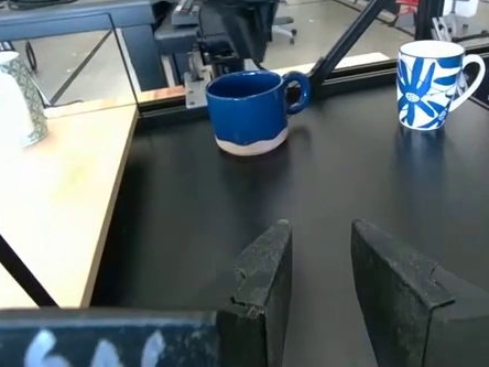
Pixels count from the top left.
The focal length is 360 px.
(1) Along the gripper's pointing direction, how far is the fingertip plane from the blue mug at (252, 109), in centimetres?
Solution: Approximately 34.9 centimetres.
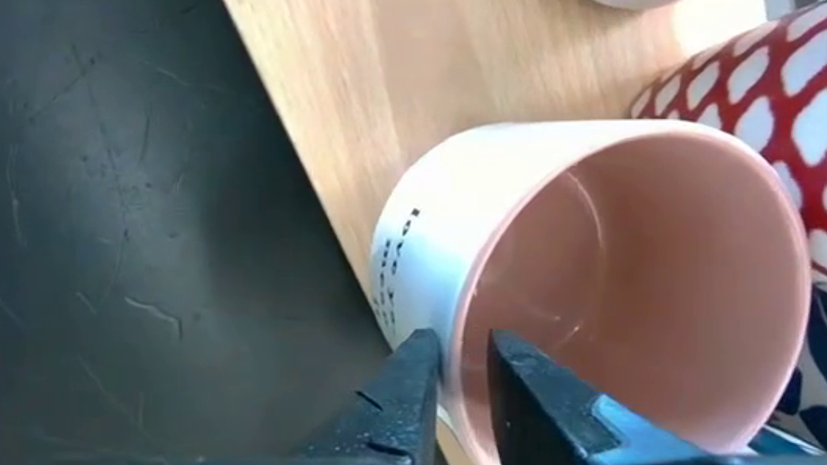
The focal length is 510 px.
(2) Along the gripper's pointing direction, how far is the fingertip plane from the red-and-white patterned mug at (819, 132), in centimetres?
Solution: Approximately 2.3 centimetres.
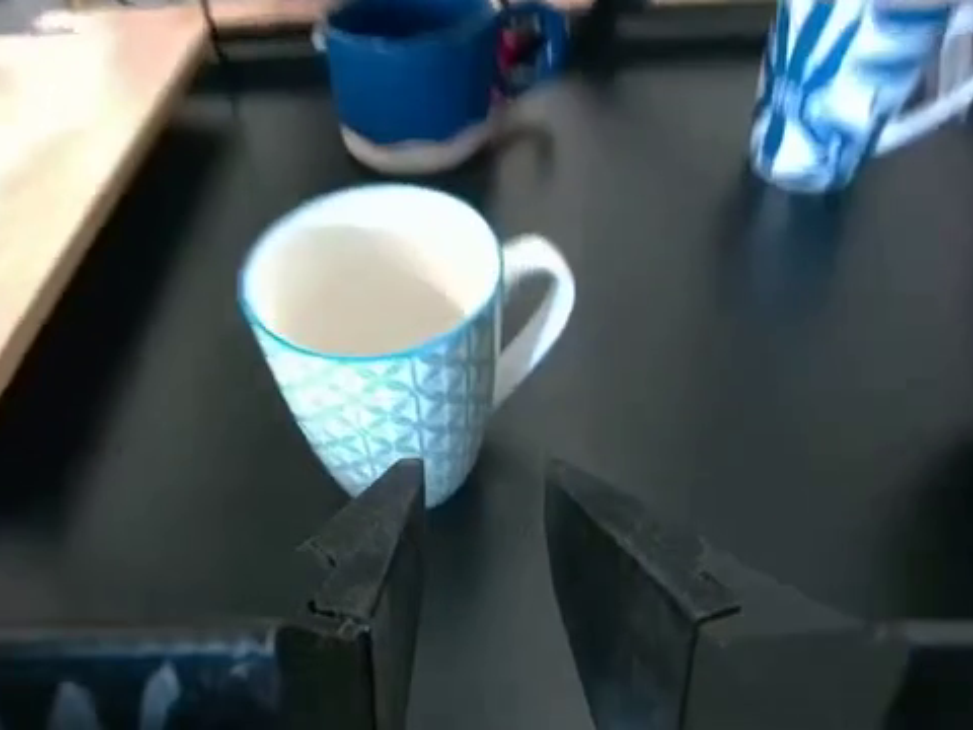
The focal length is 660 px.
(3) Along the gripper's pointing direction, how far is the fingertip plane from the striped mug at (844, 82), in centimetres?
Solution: Approximately 26.9 centimetres.
